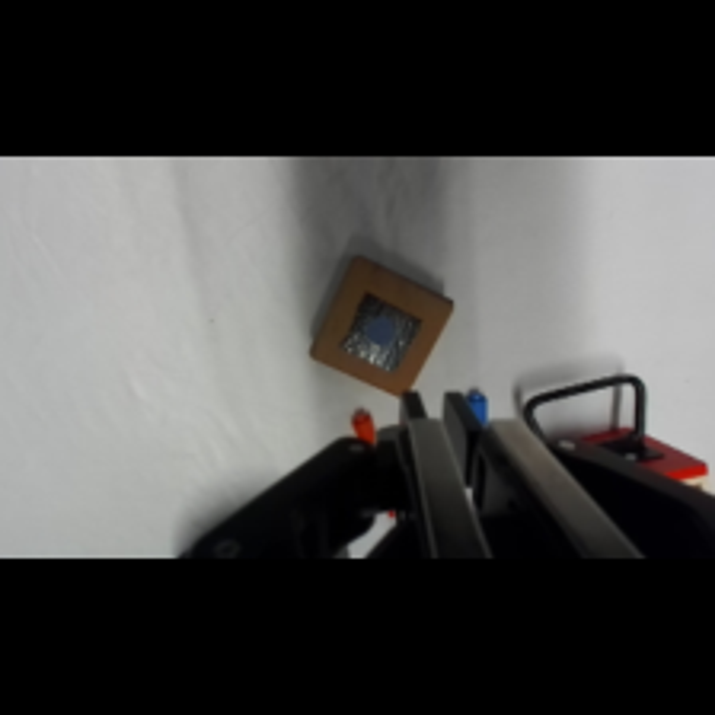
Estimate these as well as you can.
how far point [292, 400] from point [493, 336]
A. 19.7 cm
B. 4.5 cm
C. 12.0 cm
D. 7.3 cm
A
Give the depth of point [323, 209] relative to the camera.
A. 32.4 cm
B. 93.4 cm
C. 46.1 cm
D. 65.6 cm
A
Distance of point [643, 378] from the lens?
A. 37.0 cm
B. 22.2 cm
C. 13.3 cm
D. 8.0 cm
A
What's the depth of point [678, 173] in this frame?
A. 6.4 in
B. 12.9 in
B
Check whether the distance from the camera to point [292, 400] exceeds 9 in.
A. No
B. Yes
B
